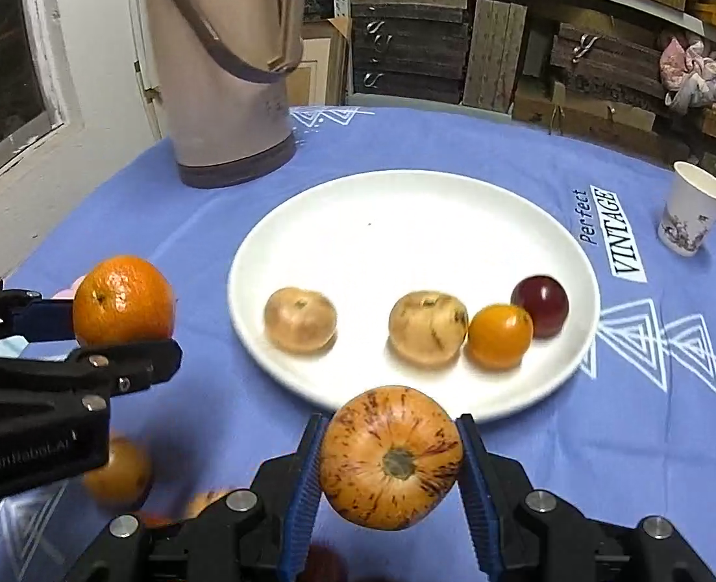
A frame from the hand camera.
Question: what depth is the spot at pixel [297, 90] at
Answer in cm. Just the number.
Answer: 126.5

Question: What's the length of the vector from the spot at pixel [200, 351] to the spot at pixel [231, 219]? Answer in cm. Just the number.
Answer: 16.7

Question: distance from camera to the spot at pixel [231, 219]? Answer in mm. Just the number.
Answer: 388

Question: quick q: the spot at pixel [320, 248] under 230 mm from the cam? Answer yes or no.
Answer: no

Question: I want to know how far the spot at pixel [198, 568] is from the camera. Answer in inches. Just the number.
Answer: 2.1

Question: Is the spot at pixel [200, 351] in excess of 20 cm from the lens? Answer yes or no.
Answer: yes

